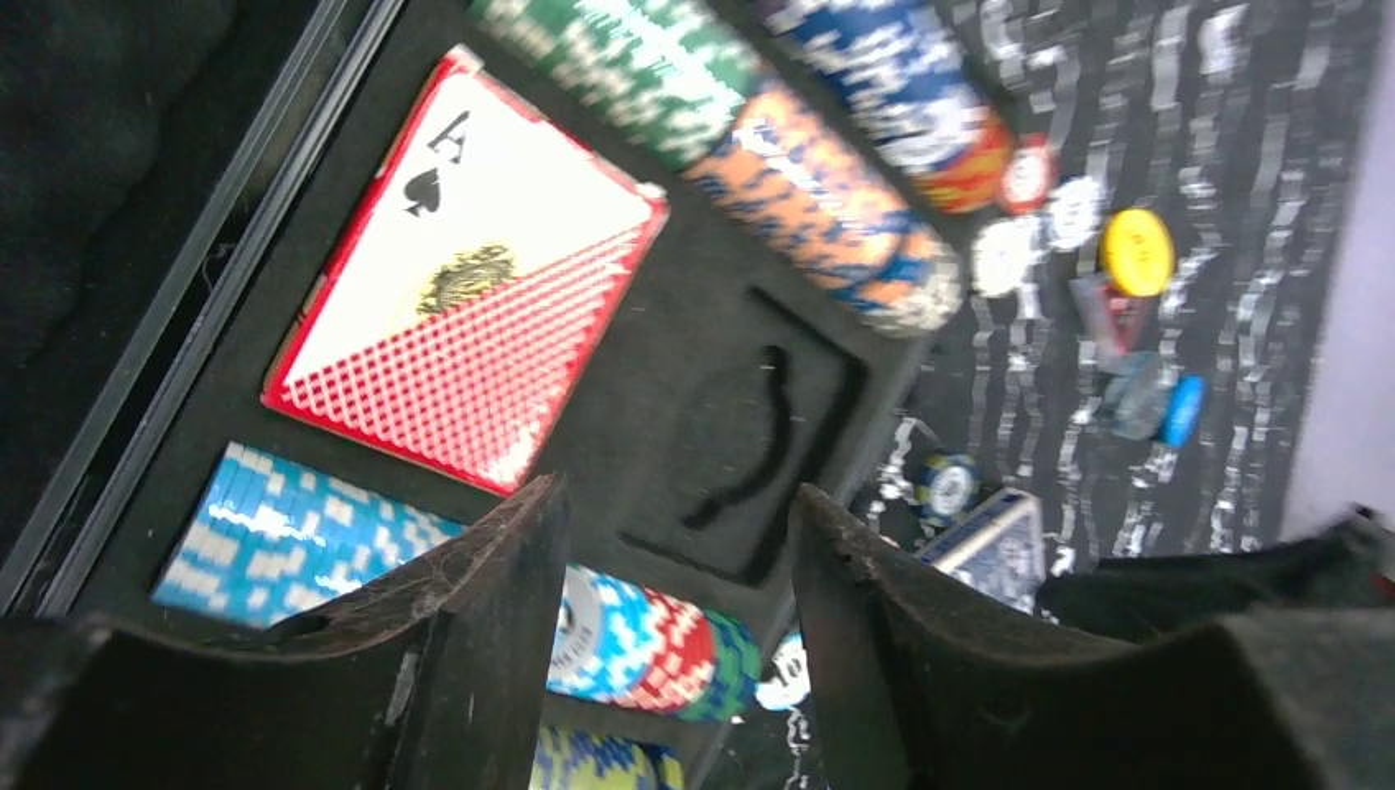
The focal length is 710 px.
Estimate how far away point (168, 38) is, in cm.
14.1
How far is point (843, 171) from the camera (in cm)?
21.1
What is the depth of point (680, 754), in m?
0.256
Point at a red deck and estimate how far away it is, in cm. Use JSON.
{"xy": [469, 278], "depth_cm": 17.2}
